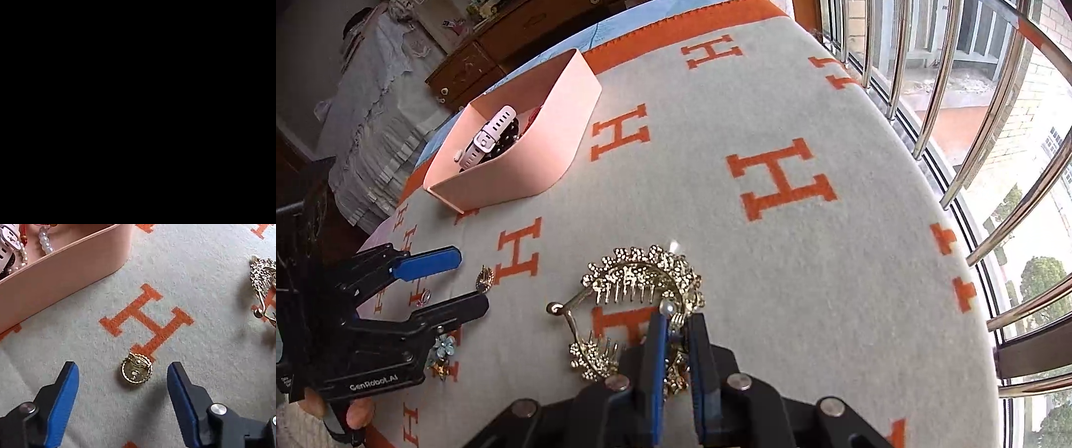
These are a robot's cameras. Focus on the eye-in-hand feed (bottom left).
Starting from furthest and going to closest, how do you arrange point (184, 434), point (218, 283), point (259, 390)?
point (218, 283) → point (259, 390) → point (184, 434)

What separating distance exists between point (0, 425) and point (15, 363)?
6.9 cm

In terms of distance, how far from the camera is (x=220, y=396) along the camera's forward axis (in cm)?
13.0

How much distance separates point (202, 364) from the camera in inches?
5.36

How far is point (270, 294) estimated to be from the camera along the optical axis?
0.157 metres

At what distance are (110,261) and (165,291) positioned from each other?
44mm

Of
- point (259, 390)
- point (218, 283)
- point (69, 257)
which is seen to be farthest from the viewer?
point (218, 283)

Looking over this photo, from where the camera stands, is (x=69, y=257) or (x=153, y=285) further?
(x=153, y=285)

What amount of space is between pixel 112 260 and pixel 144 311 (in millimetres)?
41

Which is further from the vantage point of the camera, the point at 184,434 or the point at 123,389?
the point at 123,389

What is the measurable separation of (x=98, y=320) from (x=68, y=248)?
0.053 meters

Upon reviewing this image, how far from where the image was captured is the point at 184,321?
145mm

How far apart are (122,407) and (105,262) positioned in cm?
9.4

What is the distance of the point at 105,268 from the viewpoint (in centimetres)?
14.3

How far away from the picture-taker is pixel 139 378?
13.0cm

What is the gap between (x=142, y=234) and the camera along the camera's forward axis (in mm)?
168

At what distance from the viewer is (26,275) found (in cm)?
10.4

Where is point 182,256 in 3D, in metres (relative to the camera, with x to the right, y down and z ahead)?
(0.036, -0.063, 0.163)

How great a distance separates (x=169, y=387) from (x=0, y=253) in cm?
13.6

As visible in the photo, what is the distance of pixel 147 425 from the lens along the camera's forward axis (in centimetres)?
12.3

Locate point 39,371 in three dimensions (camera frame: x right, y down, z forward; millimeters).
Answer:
(-63, 24, 128)

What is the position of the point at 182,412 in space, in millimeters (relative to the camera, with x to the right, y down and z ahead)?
(20, 34, 91)

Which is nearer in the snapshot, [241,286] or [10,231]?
[10,231]
